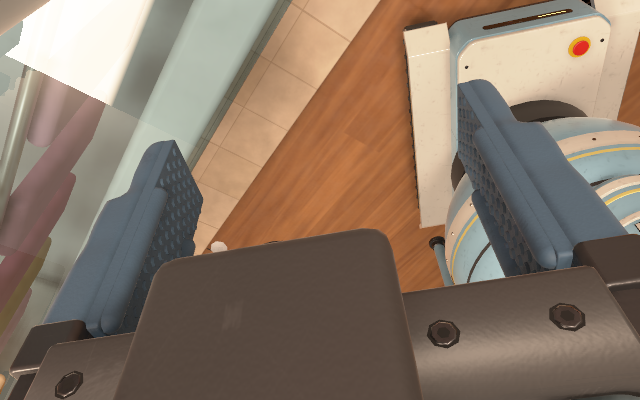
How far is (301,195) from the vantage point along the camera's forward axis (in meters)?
1.536

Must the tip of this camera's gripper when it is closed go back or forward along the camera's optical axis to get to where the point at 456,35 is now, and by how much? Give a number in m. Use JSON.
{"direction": "forward", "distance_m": 0.901}

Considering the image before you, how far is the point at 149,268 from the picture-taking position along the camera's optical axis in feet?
0.396

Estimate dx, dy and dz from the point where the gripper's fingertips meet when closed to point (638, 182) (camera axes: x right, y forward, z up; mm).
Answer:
(504, 553, 9)

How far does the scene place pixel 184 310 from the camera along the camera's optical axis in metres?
0.052

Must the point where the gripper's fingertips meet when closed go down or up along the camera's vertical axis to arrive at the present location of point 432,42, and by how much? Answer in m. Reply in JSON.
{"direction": "up", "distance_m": 0.360}

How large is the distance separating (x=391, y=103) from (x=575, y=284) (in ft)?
4.251

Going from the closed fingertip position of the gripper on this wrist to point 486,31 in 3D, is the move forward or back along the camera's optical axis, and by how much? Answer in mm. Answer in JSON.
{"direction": "forward", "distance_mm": 856}

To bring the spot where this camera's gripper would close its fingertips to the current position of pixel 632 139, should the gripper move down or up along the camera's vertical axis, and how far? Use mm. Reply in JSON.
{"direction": "up", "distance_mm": 90}

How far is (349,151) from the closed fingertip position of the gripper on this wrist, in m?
1.278

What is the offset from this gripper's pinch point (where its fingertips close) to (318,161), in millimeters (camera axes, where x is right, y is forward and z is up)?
(-5, 1289, 105)

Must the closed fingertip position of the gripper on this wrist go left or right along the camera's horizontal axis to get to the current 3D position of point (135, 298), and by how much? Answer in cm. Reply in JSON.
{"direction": "left", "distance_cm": 4.6}

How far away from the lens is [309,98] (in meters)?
1.274

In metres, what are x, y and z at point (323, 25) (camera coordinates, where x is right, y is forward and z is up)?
(0.009, 1.143, 0.445)

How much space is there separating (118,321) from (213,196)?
4.701 feet

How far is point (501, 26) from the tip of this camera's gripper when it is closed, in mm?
1022

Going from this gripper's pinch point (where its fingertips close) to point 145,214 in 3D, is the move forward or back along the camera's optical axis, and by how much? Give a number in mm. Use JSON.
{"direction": "back", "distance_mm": 33}

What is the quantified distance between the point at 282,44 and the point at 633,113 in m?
1.075

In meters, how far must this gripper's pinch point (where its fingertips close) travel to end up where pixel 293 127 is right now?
1.225

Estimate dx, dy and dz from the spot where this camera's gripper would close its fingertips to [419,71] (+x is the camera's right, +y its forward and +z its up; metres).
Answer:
(0.246, 0.950, 0.299)
